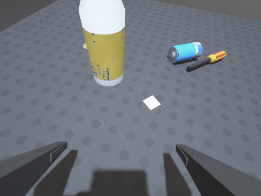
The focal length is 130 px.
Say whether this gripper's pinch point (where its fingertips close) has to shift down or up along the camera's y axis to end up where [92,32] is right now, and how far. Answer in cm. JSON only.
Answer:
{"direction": "up", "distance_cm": 12.6}

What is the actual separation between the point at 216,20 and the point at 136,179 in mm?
502

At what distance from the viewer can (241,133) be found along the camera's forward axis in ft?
0.656

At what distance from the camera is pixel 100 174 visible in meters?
0.158

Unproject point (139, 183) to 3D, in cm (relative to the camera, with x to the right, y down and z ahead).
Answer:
(1.0, 9.9, 15.5)

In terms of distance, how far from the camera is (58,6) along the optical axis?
410 mm

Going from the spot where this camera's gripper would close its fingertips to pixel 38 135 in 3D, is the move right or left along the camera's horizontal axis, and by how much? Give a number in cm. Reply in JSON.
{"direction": "left", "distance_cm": 11.5}

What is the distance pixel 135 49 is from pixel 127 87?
0.118m

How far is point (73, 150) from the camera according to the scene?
172mm

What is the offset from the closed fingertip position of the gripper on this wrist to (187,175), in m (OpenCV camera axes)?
(0.079, 0.047, 0.029)

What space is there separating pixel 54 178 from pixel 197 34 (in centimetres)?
42.7

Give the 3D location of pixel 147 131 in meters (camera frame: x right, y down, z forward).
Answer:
(0.024, 0.049, 0.192)

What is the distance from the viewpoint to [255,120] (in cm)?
21.4

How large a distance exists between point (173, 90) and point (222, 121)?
8.9cm

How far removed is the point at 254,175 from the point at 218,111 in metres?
0.093

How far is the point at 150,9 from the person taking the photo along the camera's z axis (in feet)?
1.444

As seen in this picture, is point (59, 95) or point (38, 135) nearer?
point (38, 135)

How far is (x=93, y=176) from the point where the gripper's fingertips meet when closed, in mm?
60

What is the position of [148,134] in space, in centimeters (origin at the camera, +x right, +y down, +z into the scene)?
(2.6, 5.2, 19.0)

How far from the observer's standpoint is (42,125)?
18.9 centimetres

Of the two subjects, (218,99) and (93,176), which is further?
(218,99)

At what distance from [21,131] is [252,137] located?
0.330 meters

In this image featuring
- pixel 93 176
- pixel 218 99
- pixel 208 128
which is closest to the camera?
pixel 93 176

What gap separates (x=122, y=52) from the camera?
20.0 cm

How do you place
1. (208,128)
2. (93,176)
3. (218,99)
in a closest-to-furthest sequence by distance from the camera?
(93,176)
(208,128)
(218,99)

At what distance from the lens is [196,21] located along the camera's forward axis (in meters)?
0.407
